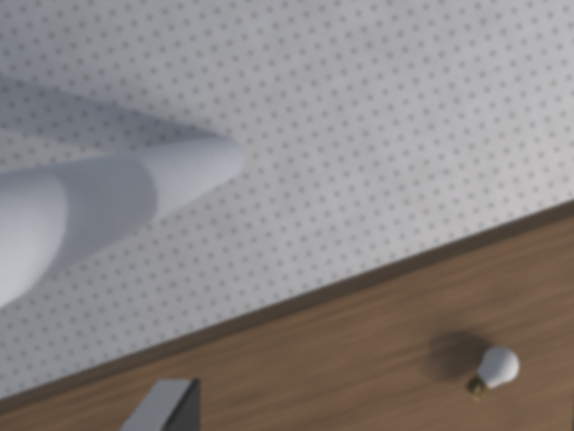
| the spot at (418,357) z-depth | 32.5 centimeters |
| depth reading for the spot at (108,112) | 111.8 centimeters |
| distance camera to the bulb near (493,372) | 30.3 centimeters |
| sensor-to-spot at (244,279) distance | 115.2 centimeters |
